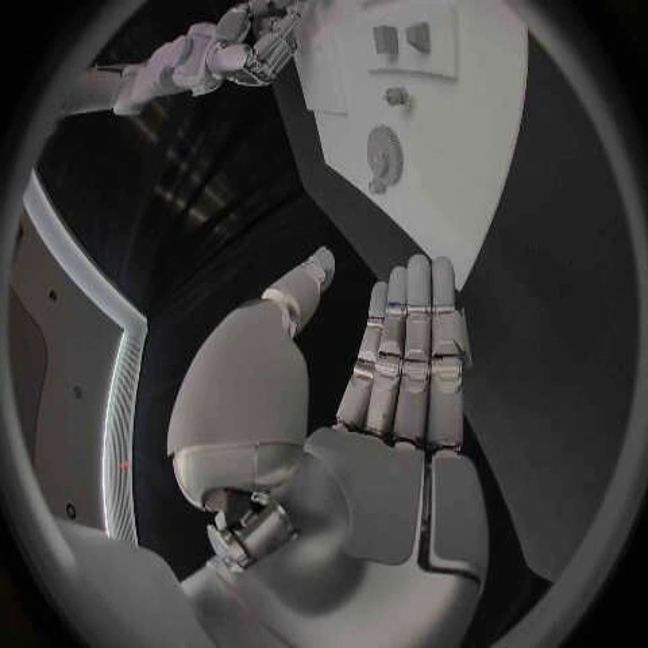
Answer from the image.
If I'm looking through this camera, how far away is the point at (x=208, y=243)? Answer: 133.1 centimeters.
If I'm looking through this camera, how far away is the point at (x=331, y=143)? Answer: 27.2 centimeters.
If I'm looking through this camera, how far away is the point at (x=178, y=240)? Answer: 119.8 centimeters.
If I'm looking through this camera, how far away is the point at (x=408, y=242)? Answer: 22.5 centimeters.
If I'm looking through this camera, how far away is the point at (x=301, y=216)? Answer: 126.9 centimeters.
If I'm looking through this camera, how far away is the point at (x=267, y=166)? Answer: 117.2 centimeters.
